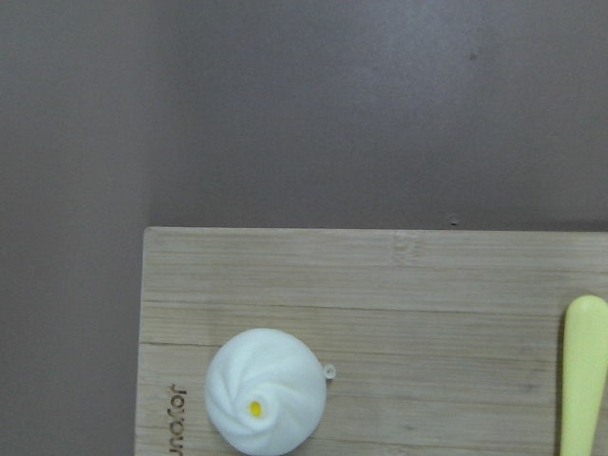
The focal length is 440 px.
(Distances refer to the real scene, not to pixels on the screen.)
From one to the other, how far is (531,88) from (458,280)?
11.7 cm

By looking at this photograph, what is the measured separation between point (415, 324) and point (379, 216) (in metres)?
0.063

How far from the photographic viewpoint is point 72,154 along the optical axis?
27.0 centimetres

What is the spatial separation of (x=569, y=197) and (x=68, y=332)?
29.8 cm

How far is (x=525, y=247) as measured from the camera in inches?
8.77

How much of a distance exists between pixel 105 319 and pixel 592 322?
262 millimetres

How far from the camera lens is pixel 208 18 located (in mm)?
266

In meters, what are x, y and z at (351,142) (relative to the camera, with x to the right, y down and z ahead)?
(0.027, -0.048, 0.253)

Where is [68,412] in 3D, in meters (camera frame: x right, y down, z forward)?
(-0.140, 0.111, 0.260)

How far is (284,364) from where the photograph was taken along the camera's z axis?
203mm

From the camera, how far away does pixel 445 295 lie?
22.5 cm

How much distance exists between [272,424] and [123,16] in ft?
0.820

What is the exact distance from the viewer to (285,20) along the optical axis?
26.1cm

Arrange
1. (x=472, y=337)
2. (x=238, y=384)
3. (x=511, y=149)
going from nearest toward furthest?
(x=238, y=384) < (x=472, y=337) < (x=511, y=149)

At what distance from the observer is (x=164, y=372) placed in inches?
9.36

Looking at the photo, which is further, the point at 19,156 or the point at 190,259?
the point at 19,156

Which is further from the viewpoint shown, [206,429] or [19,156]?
[19,156]

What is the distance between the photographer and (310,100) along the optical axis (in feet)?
0.844

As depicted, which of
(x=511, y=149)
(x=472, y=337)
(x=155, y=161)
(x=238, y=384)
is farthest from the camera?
(x=155, y=161)

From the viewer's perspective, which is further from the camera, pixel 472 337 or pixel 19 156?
pixel 19 156

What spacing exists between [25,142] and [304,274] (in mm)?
194

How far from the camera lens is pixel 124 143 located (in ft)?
0.875

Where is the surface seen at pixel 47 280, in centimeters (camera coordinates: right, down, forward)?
(-15.6, 3.3, 26.6)
